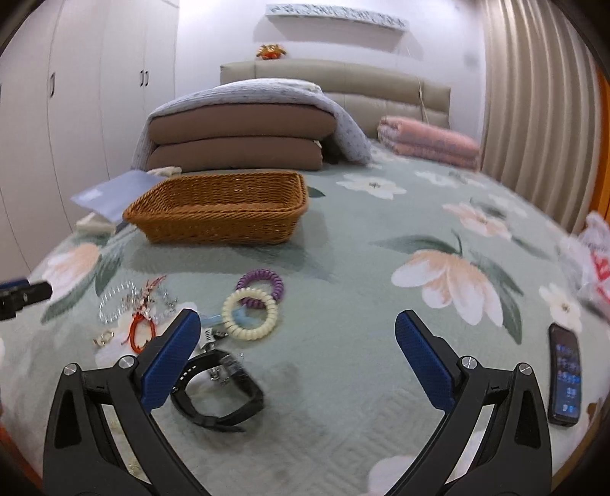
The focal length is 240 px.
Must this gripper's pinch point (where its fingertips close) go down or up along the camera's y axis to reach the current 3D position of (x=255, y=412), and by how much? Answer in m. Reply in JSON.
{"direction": "down", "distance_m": 0.077}

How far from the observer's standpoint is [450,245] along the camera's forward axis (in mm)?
362

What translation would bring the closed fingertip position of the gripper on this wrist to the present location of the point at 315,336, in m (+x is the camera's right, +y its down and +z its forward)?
(0.016, 0.049, 0.077)

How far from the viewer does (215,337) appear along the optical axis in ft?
0.65

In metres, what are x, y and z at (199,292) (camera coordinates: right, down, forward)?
(-0.114, 0.055, 0.255)

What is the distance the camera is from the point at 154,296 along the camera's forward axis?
242mm

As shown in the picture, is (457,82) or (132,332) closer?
(132,332)

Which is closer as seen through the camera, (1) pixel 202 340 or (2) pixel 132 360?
(2) pixel 132 360

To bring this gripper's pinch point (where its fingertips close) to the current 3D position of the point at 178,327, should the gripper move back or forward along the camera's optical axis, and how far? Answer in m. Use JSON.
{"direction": "back", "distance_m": 0.041}

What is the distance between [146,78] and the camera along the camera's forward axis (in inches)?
46.61

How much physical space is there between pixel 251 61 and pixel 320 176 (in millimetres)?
1603

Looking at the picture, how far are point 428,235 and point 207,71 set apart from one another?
2197 mm

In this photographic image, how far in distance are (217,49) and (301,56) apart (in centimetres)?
76.2

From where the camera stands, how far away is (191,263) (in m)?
0.31

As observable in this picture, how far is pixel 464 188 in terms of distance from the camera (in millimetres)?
808

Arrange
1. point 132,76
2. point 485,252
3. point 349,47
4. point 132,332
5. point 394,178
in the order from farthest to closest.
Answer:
point 349,47 > point 132,76 > point 394,178 > point 485,252 > point 132,332

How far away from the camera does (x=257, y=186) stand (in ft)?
1.46

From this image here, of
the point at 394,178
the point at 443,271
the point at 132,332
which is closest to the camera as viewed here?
the point at 132,332

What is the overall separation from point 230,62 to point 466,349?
90.73 inches

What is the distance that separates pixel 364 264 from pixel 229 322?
191 millimetres

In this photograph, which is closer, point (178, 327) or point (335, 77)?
point (178, 327)

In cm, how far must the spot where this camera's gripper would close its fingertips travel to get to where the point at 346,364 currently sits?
9.2

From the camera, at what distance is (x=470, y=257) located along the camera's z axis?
32.8cm

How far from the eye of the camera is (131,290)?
24.5 cm

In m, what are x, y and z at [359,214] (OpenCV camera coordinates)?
(0.131, -0.063, 0.478)

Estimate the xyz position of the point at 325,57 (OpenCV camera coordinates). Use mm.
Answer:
(235, -1579, 1516)

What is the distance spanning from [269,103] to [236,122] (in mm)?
120
